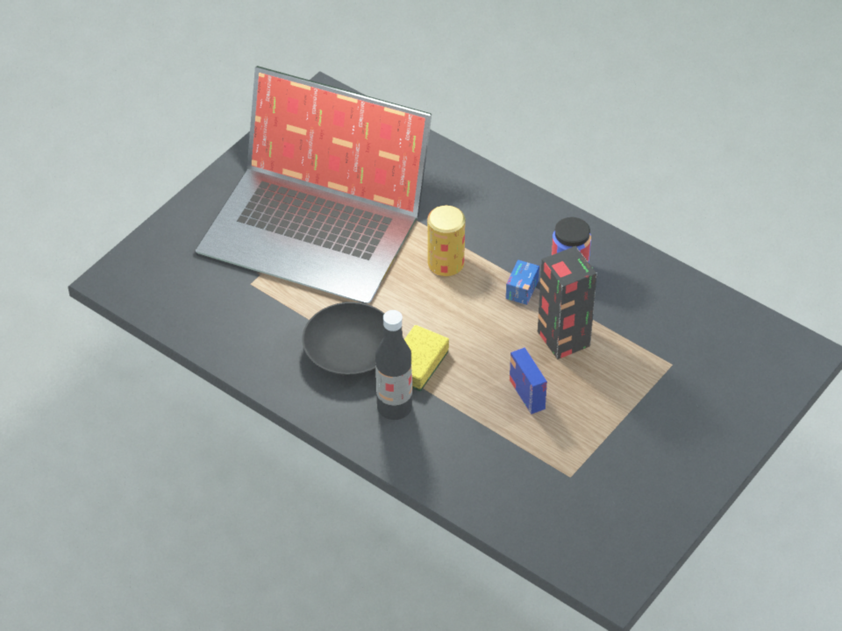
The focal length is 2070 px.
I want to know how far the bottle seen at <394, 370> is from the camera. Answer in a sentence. I'd say 3.39 meters.
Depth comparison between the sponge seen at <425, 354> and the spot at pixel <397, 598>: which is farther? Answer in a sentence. The spot at pixel <397, 598> is farther.
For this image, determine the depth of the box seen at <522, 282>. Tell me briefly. 3.64 meters.
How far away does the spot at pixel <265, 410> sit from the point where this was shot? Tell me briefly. Somewhere near 3.52 meters.
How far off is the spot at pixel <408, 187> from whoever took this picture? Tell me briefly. Looks like 3.76 meters.
